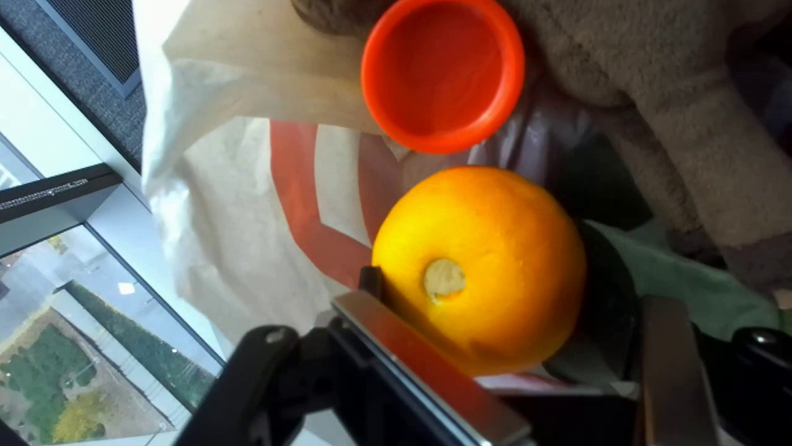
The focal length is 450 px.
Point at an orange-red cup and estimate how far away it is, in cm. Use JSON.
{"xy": [443, 54], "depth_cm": 14.0}
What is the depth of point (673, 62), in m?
0.122
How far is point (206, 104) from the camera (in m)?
0.146
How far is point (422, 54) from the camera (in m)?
0.140
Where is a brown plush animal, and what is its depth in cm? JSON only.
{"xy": [633, 51], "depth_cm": 12.4}
